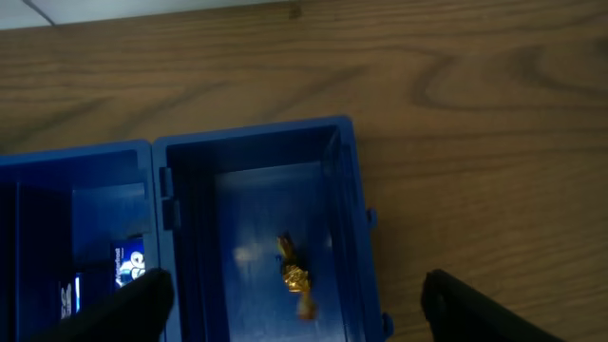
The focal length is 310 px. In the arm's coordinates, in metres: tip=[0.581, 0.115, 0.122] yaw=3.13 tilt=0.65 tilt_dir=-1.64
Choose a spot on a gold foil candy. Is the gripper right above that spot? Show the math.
Gold foil candy: at (292, 275)
Going straight down, the gripper lands at: (295, 242)
Gap right in the picture ≈ -0.003 m
Gap up in the picture ≈ -0.022 m
Picture right, in the arm's axes = (cos(yaw), sin(yaw)) = (cos(3.13), sin(3.13)) = (-1.000, 0.012)
Picture up, in the arm's axes = (-sin(yaw), cos(yaw)) = (-0.012, -1.000)
Move = gap right × picture right + gap up × picture up = -0.003 × (-1.000, 0.012) + (-0.022) × (-0.012, -1.000) = (0.003, 0.022) m
New position = tip + move = (0.581, 0.115) + (0.003, 0.022) = (0.584, 0.137) m
Distance to move = √(0.003² + 0.022²) = 0.022 m
Lined up (within 0.02 m)? 0.022 ≥ 0.02, so no
